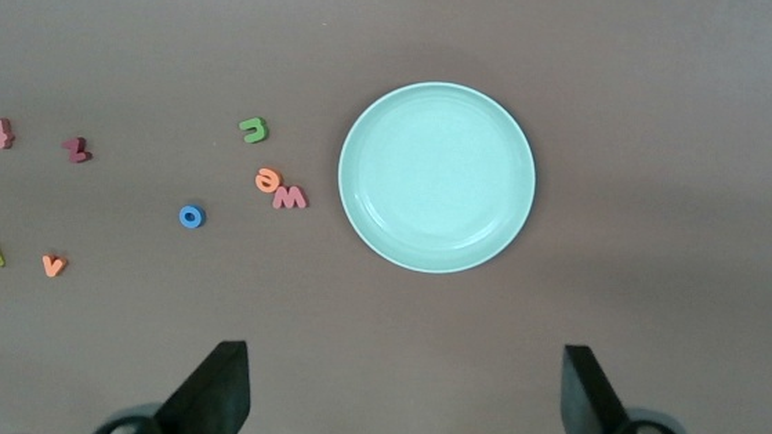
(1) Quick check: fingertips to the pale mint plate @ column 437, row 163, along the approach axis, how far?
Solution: Around 40 centimetres.
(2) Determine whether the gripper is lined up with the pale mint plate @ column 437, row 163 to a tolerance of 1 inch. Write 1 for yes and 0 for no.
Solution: 1
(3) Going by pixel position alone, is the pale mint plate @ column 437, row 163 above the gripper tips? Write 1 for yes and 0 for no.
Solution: 1.
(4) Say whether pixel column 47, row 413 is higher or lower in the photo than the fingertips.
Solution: Lower.
